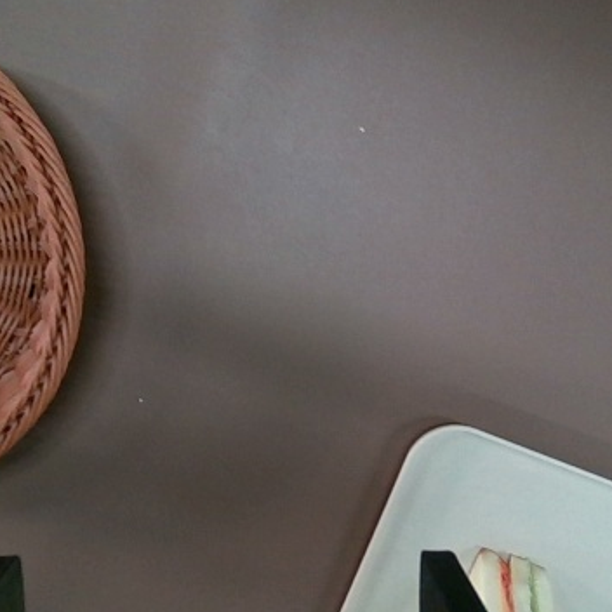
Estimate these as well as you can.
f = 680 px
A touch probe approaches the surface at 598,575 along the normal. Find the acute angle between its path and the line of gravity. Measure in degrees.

0

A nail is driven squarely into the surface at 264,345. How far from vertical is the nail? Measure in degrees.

0

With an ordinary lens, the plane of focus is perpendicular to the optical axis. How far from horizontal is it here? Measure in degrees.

7

